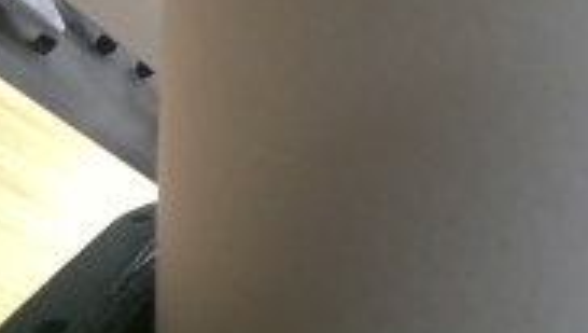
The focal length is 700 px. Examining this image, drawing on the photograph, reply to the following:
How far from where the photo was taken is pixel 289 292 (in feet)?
0.185

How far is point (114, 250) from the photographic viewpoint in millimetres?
87

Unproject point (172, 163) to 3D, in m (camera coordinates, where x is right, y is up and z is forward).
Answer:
(-0.010, 0.000, 0.064)

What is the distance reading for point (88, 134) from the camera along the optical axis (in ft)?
6.114

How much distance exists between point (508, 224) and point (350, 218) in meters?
0.012

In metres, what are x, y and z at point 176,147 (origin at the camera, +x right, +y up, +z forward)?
(-0.010, 0.002, 0.063)

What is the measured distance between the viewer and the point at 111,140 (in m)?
1.927

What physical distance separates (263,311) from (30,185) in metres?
0.386

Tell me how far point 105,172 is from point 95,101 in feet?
5.206

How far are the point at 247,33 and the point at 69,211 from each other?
394 millimetres

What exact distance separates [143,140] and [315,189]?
2.063 metres

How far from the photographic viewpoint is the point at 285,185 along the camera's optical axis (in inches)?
2.15

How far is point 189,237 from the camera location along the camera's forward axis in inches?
2.48

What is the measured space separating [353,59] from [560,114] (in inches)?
0.59

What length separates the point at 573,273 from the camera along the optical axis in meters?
0.049

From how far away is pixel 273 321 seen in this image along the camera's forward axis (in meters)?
0.058

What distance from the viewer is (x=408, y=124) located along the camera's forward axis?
0.049 m

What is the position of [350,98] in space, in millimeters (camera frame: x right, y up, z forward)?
(4, 5, 51)
